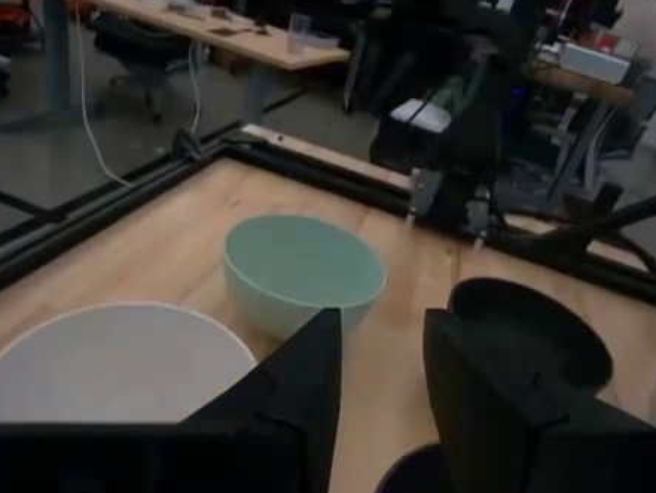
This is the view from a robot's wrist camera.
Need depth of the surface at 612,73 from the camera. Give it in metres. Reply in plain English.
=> The distance between the lens and the surface at 612,73 is 2.223 m.
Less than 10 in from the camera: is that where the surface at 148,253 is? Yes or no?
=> no
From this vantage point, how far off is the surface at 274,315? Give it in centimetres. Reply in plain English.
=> Measured from the camera, the surface at 274,315 is 38.7 cm away.
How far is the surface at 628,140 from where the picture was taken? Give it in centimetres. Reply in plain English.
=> The depth of the surface at 628,140 is 364.0 cm.
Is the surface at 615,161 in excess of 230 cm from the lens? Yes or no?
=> yes
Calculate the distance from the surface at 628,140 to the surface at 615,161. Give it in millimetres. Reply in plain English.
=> Going straight from the surface at 628,140 to the surface at 615,161 covers 193 mm.
